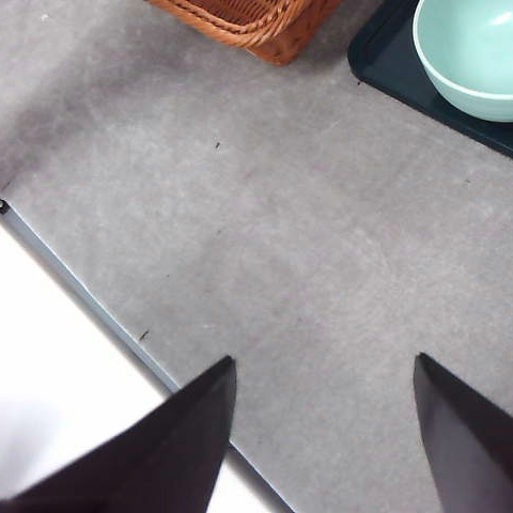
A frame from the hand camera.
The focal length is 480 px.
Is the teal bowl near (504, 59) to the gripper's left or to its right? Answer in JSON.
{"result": "right"}
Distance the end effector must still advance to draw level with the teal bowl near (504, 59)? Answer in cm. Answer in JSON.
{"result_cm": 25.9}
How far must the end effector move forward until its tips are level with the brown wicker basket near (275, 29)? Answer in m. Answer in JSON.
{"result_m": 0.261}
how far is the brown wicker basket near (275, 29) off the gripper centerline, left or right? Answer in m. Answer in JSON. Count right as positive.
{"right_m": -0.033}
